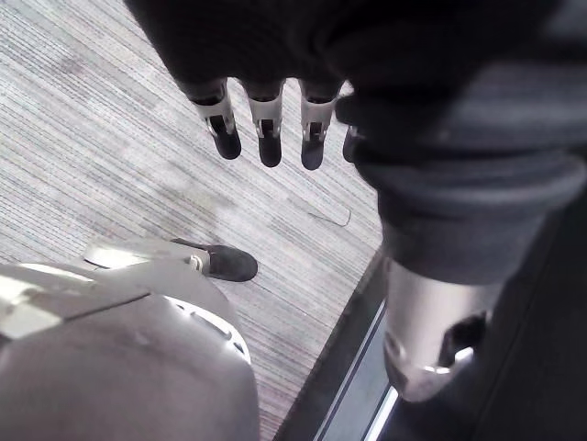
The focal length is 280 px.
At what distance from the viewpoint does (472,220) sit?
6.2 cm

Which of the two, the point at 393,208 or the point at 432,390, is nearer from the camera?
the point at 393,208

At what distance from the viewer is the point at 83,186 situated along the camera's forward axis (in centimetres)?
51.6

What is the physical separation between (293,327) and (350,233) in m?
0.251

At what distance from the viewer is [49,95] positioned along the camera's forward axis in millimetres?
505

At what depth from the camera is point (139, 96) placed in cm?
54.5

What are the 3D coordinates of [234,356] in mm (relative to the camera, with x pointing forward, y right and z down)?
(152, -37, 70)

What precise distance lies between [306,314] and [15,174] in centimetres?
60.7

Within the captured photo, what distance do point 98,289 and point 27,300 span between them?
30 mm

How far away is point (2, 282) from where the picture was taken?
10.3cm

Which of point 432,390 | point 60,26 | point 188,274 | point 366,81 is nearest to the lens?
point 366,81

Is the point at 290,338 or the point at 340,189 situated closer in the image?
the point at 290,338

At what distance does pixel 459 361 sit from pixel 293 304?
1.787 ft

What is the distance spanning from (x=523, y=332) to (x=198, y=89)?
2.307 ft

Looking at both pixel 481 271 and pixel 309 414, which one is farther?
pixel 309 414

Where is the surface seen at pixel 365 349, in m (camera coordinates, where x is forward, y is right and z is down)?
(0.502, 0.114, 0.218)

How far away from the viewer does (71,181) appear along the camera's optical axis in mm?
511

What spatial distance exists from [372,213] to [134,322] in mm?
623

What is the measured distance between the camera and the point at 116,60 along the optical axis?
0.534 metres

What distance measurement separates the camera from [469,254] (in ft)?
0.221

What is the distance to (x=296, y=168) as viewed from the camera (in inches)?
24.87

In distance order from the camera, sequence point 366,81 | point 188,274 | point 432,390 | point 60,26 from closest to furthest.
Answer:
1. point 366,81
2. point 432,390
3. point 188,274
4. point 60,26

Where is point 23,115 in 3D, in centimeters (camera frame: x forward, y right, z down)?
(49.3, -50.1, -20.2)
